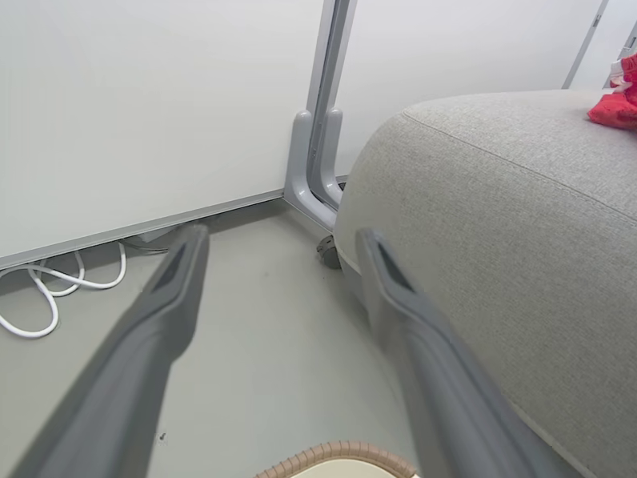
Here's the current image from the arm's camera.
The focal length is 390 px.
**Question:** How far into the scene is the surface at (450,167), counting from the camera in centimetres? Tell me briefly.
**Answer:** Approximately 41.6 centimeters.

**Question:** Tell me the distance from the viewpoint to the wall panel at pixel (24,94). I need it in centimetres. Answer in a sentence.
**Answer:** Its depth is about 41.4 centimeters.

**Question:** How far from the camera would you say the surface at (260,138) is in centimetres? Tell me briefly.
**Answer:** 67.7 centimeters, roughly.

